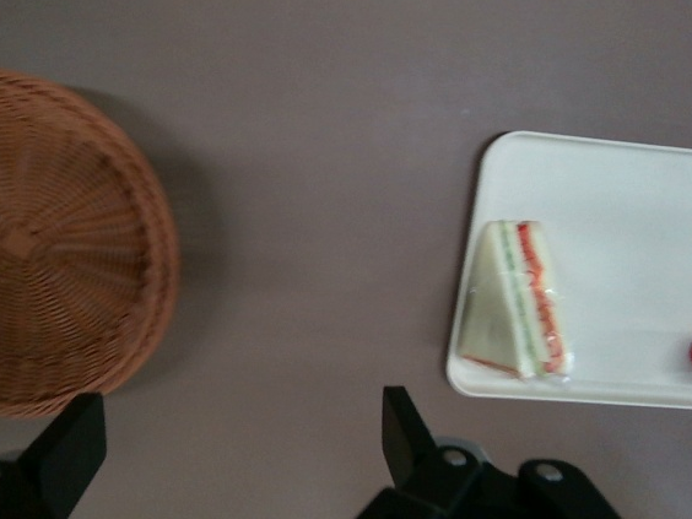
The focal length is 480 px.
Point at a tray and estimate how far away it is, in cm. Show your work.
Pixel: (617, 206)
Edge pixels: (573, 400), (588, 139)
Span in the image = sqrt((588 - 573)^2 + (400 - 139)^2) = 261 px
True span ≈ 26.5 cm
Depth = focal length * true span / span in the image = 480 * 26.5 / 261 = 48.7 cm
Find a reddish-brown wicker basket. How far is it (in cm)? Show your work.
Pixel: (49, 254)
Edge pixels: (48, 82), (48, 412)
Span in the image = 412 - 82 = 330 px
True span ≈ 27.7 cm
Depth = focal length * true span / span in the image = 480 * 27.7 / 330 = 40.3 cm
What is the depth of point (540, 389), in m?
0.486
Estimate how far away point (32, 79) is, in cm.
35.8
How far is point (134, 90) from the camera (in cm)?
41.1
